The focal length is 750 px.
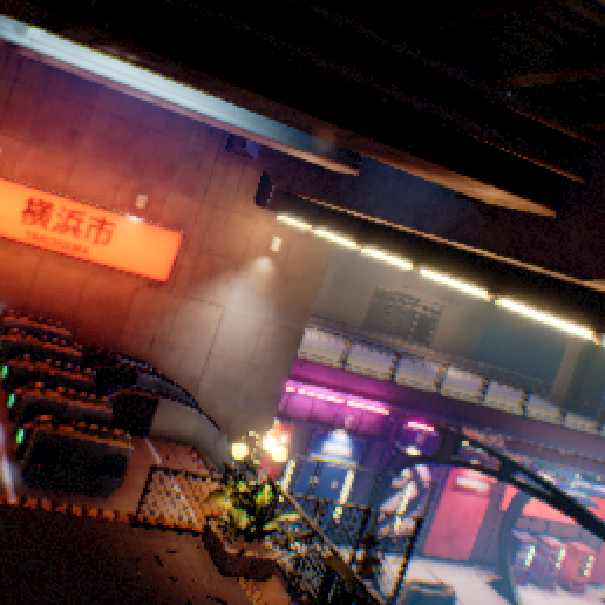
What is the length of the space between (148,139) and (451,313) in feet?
139

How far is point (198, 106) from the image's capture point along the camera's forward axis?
13.9 m

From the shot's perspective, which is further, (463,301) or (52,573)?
(463,301)

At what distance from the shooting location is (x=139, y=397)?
1851cm

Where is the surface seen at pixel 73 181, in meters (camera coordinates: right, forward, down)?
(-6.61, 20.56, -3.48)

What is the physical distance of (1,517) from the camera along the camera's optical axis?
1277 cm

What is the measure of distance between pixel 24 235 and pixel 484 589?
25.5m

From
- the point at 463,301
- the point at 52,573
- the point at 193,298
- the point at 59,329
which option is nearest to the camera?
the point at 52,573

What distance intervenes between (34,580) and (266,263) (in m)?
13.9

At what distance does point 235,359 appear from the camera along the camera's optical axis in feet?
80.3

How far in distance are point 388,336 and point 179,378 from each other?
116 feet

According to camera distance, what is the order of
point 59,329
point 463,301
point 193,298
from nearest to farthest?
point 59,329 → point 193,298 → point 463,301

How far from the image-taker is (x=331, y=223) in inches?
749

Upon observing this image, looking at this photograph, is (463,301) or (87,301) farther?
(463,301)

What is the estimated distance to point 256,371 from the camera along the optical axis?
2494 cm

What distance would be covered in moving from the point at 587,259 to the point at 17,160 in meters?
15.2

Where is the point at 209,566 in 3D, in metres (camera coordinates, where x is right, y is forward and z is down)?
(-1.77, 14.12, 4.56)

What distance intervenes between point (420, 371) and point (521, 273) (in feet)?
105

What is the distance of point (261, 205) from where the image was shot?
893 inches

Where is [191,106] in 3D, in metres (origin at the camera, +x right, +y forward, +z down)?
(-2.18, 13.83, -3.78)

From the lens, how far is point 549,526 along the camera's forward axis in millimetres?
39292

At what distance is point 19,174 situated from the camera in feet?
65.0
